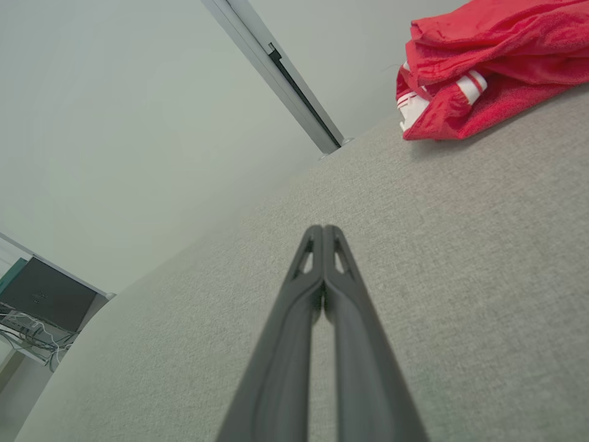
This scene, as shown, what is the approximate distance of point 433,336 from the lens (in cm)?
16.2

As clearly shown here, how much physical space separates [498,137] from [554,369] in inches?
6.91

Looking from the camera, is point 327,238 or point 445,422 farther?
point 445,422

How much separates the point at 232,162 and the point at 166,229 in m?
0.33

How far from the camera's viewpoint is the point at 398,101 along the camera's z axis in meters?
0.38

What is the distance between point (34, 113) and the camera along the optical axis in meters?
0.73

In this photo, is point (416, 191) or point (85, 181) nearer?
point (416, 191)

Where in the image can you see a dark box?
[43, 300]

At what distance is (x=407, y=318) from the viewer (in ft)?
0.58

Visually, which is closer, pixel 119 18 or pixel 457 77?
pixel 457 77

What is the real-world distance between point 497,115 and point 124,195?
89.2cm

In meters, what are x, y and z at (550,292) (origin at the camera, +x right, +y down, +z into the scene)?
(0.128, 0.036, 0.137)

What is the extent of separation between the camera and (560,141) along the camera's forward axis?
0.18 metres

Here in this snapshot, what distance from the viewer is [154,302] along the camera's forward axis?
0.46 meters

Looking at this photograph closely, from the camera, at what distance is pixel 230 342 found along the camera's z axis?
0.895ft

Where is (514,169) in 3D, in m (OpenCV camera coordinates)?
(0.154, -0.037, 0.195)

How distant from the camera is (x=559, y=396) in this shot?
11.3 cm

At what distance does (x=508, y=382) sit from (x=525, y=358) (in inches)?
0.54
